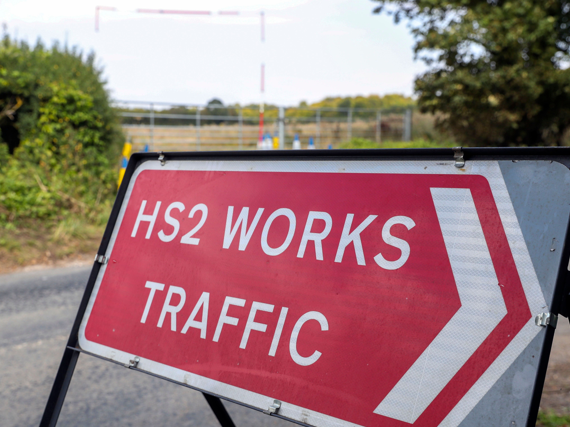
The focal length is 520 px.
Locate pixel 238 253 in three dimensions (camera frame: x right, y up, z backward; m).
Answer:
(-0.15, -0.13, -1.65)

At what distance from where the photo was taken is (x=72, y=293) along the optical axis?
5521 millimetres

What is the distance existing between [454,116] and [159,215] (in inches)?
697

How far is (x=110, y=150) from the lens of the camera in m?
9.90

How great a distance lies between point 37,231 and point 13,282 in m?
1.84

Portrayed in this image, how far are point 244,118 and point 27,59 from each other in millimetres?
10703

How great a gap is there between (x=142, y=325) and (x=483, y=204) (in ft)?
3.76

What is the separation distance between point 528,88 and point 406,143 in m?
6.66

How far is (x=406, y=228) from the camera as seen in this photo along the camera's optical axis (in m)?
1.42

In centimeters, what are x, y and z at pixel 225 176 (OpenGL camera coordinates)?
(-21, 13, -179)

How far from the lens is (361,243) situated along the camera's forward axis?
1.47 m

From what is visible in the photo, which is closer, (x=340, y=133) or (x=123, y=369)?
(x=123, y=369)

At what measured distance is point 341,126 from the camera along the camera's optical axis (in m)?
23.5

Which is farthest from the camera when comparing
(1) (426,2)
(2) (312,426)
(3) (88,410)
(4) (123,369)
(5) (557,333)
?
(1) (426,2)

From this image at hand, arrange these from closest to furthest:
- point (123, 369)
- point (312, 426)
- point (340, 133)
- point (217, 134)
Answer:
point (312, 426) → point (123, 369) → point (217, 134) → point (340, 133)

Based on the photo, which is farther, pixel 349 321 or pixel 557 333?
pixel 557 333

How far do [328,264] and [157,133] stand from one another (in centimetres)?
1576

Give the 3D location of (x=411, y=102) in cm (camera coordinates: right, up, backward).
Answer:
(684, 607, -2852)

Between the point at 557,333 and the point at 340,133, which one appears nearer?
the point at 557,333

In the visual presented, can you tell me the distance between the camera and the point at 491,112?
1744cm

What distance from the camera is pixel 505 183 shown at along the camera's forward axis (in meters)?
1.32

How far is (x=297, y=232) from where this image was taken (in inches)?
62.4

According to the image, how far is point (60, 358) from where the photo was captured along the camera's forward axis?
3.88 metres
